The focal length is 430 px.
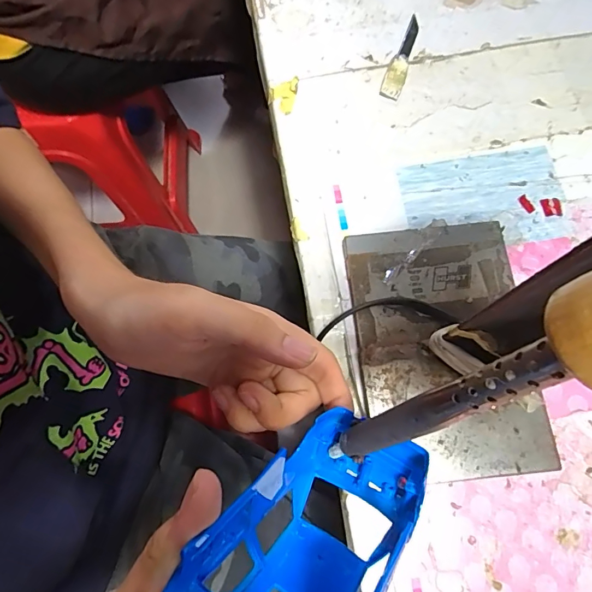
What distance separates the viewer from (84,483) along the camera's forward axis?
0.937ft

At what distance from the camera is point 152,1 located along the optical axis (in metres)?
0.540

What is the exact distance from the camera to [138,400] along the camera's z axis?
1.297ft

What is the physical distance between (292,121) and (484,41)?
162 mm

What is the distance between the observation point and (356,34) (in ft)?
1.082

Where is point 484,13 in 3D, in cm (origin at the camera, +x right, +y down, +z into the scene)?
(14.7, -22.1, 33.2)

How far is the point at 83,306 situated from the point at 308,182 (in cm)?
17.1

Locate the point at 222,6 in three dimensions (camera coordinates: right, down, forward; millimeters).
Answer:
(-102, -402, 590)

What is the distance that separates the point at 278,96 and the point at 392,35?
0.340ft

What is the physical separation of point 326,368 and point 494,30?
30.2cm

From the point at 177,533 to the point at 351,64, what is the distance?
1.058ft

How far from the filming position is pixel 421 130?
305mm

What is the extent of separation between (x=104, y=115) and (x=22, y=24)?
7.36 inches

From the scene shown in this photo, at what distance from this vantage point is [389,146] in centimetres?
30.2

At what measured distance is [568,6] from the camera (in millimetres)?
330

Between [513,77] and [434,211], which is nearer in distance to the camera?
[434,211]

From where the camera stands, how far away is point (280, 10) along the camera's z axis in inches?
13.22

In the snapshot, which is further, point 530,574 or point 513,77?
point 513,77

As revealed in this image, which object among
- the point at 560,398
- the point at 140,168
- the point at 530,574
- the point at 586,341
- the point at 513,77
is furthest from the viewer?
the point at 140,168

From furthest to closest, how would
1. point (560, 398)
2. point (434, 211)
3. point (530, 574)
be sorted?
point (434, 211), point (560, 398), point (530, 574)

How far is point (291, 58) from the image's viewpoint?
32.2 cm

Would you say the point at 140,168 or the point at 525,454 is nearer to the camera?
the point at 525,454

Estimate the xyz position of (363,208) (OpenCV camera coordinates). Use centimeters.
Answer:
(4.6, -5.9, 28.8)
